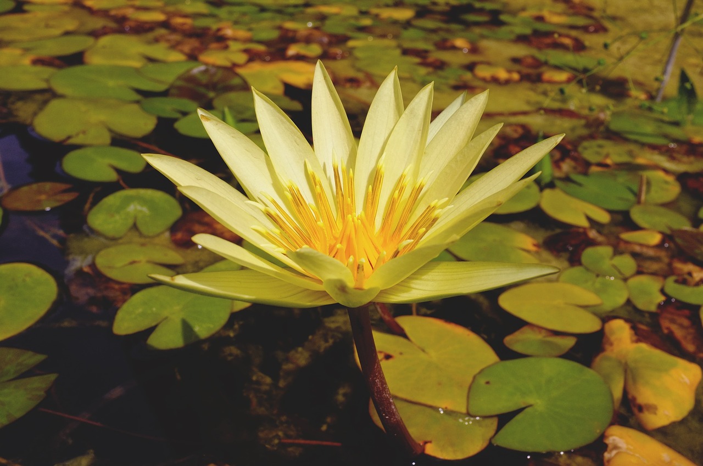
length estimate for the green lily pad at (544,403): 4.7 centimeters.
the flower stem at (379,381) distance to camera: 17.9 centimeters.
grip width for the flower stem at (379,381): 0.5 centimeters.
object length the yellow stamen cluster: 5.6 centimeters.
